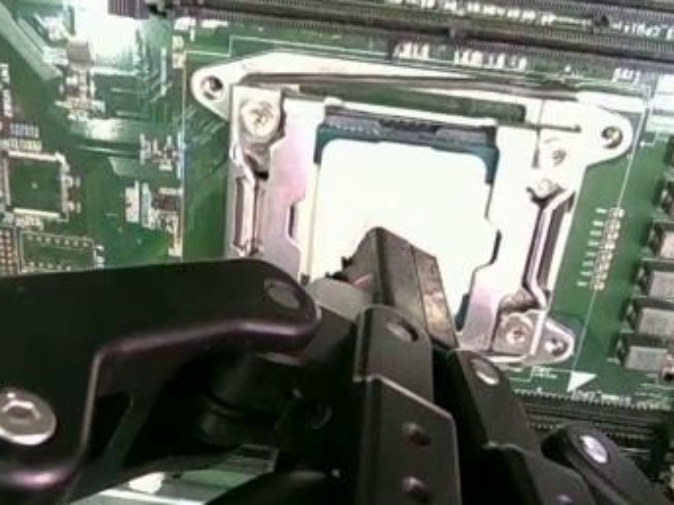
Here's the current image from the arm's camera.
The chip at (386, 188) and the spot at (594, 204) are 52 millimetres apart.
The spot at (659, 36) and the spot at (420, 406) are 118 millimetres apart.
The spot at (547, 141) and the spot at (653, 269) are 43 millimetres apart.
